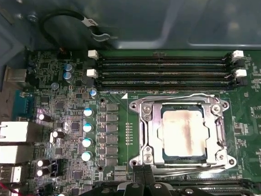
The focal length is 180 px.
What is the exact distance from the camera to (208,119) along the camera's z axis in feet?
0.58

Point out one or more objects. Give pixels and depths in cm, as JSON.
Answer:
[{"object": "green motherboard", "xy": [59, 110], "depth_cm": 18.3}, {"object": "cpu", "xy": [184, 134], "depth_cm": 17.1}]

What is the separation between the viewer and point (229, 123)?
18.2cm

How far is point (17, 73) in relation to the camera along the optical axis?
6.50 inches

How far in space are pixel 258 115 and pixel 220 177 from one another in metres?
0.08

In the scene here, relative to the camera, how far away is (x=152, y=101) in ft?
0.60

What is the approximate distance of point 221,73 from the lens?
0.19 metres

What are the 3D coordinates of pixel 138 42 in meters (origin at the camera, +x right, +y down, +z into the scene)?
(0.008, -0.059, 0.194)

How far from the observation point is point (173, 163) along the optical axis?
16.6cm

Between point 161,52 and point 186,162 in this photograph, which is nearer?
point 186,162

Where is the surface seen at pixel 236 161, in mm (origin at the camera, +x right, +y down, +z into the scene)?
(103, 61, 172)

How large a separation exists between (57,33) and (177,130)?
14.6 centimetres

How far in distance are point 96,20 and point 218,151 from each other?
0.536 ft

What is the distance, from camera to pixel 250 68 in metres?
0.20

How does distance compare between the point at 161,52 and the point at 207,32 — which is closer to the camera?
the point at 207,32

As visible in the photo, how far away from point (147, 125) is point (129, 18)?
9.8 centimetres

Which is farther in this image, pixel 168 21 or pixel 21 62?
pixel 21 62

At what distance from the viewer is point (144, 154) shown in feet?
0.56
